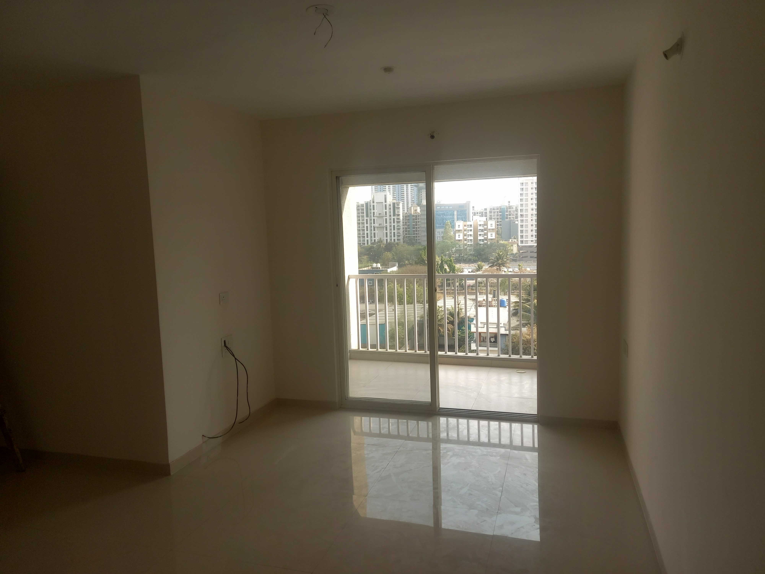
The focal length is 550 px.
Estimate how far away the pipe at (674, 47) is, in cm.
225.0
